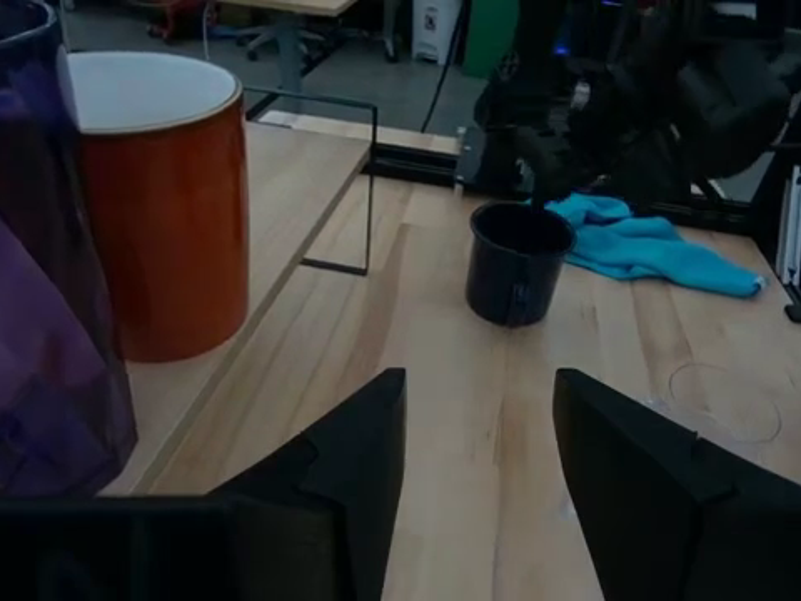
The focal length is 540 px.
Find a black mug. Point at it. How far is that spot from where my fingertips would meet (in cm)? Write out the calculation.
Where the fingertips would meet: pixel (490, 400), depth ~ 11.0 cm
Black mug: pixel (524, 236), depth ~ 56.0 cm
Ahead = object depth - fingertip depth = 56.0 - 11.0 = 45.0 cm
Right of the fingertips ~ 7.7 cm
Down from the fingertips ~ -9.1 cm
Total distance = sqrt(ahead**2 + right**2 + down**2) = sqrt(45.0**2 + 7.7**2 + (-9.1)**2) = 46.6 cm
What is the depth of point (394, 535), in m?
0.360
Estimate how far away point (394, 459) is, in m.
0.089
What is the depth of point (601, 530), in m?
0.084
